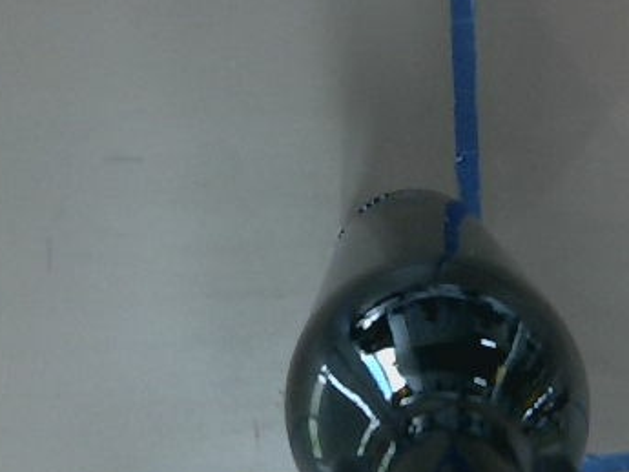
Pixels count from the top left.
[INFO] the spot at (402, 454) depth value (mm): 157
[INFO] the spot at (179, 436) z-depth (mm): 390
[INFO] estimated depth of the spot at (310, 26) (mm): 349
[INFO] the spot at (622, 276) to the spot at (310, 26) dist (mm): 173
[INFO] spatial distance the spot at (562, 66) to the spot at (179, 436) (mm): 234
